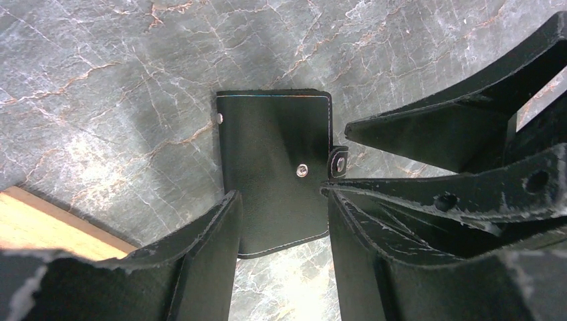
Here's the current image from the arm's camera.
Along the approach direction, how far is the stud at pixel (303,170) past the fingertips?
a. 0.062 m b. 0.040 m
b
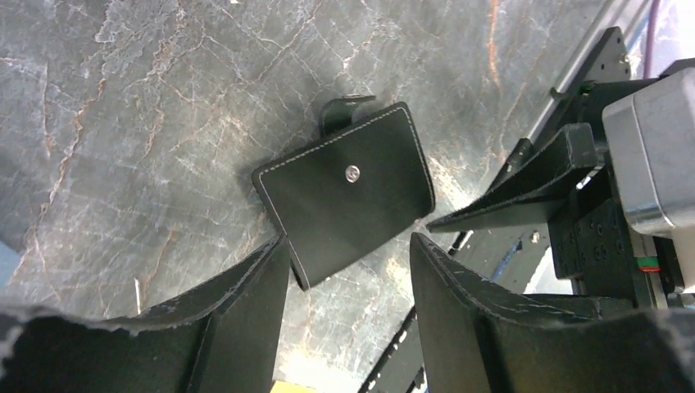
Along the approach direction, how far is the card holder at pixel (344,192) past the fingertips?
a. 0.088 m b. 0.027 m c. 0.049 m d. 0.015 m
c
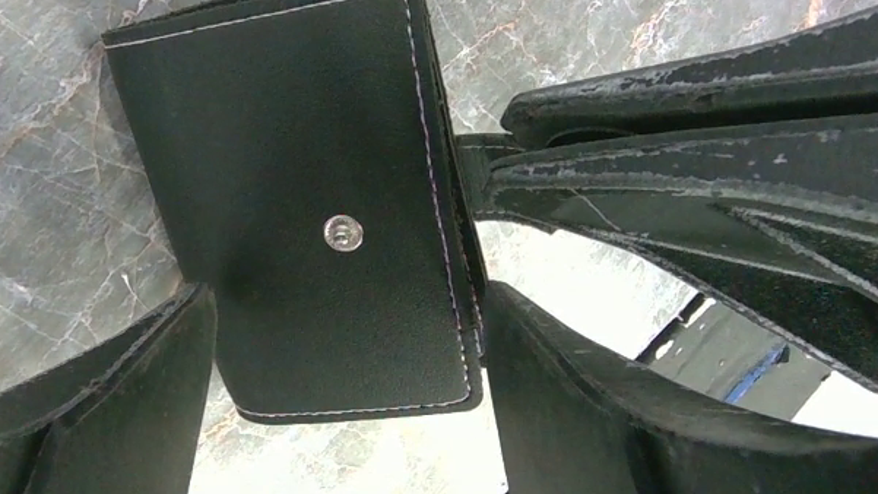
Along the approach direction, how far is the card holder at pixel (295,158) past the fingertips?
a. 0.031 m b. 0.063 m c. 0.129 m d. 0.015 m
d
